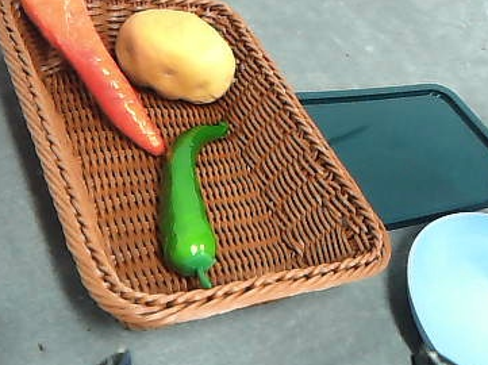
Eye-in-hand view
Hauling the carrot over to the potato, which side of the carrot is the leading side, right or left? right
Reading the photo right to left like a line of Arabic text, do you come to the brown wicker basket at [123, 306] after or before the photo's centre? after
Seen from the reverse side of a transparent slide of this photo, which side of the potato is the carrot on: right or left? right
